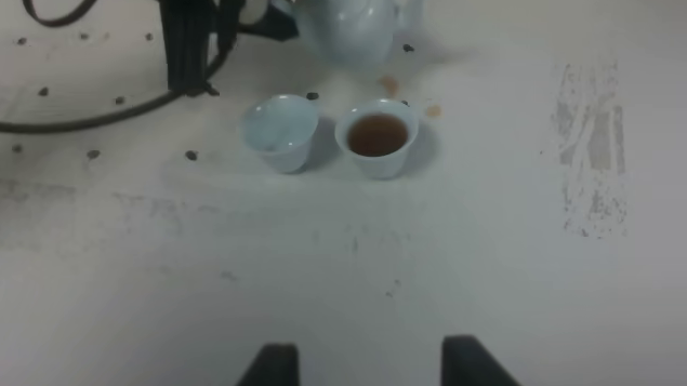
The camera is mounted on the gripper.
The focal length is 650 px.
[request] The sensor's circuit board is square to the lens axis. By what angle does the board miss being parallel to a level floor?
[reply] 40 deg.
